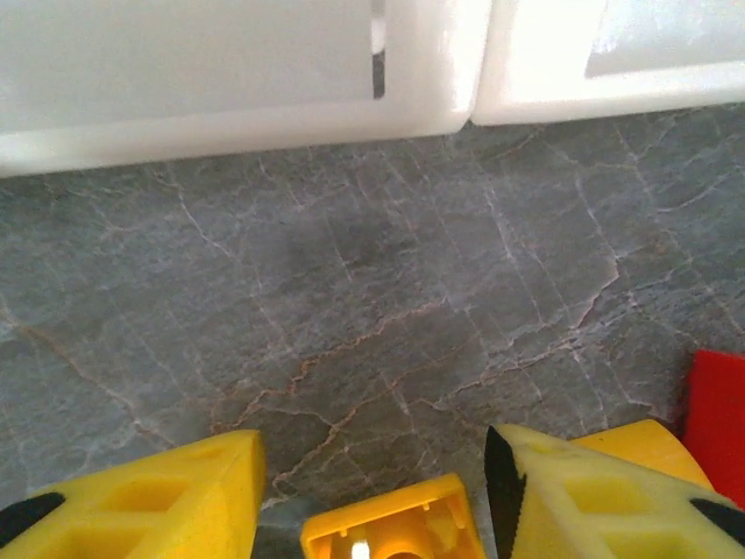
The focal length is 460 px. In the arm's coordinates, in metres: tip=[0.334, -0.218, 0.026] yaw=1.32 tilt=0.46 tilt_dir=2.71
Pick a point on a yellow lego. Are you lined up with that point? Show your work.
Yellow lego: pixel (390, 524)
Spot straight below the gripper: (368, 430)
Error right in the picture ≈ 0.002 m
Error up in the picture ≈ -0.012 m
Picture right, in the arm's axes = (cos(yaw), sin(yaw)) = (cos(1.32), sin(1.32)) = (0.248, 0.969)
Picture up, in the arm's axes = (-sin(yaw), cos(yaw)) = (-0.969, 0.248)
Move = error right × picture right + error up × picture up = 0.002 × (0.248, 0.969) + (-0.012) × (-0.969, 0.248) = (0.012, -0.001) m
New position = tip + move = (0.334, -0.218) + (0.012, -0.001) = (0.346, -0.219) m
Length of the move = √(0.012² + (-0.001)²) = 0.012 m
Lined up (within 0.02 m)? 0.012 < 0.02, so yes
